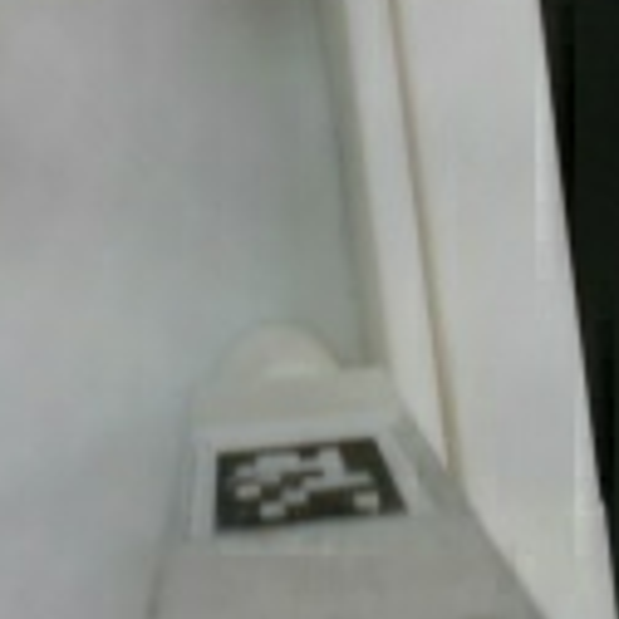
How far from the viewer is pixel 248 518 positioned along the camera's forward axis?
0.247 ft

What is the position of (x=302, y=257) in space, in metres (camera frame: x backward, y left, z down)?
(-0.144, 0.001, -0.005)

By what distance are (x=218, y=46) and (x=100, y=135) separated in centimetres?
2.3

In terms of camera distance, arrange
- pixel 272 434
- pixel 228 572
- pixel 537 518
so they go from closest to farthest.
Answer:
pixel 228 572, pixel 272 434, pixel 537 518

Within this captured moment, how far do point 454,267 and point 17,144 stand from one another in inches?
3.06

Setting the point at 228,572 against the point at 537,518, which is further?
the point at 537,518

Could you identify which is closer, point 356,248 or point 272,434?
point 272,434

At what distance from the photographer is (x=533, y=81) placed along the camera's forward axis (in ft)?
0.39

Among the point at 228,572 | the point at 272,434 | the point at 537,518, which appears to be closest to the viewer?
the point at 228,572

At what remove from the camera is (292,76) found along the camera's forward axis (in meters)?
0.14

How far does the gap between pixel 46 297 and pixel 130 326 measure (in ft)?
0.05

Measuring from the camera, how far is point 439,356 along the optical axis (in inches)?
4.79

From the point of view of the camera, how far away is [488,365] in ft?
0.40

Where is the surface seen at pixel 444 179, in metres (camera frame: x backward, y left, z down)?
(-0.119, -0.020, -0.011)

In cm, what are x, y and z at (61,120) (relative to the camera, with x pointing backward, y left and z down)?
(-13.8, 4.5, -1.9)

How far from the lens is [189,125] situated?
140 mm

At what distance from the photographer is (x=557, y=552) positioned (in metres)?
0.13

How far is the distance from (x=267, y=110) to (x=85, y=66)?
0.108ft

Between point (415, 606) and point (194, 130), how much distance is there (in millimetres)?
91

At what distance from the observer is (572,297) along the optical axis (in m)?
0.12

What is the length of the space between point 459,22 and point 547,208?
0.069ft

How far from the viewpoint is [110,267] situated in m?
0.14

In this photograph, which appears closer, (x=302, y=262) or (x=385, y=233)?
(x=385, y=233)
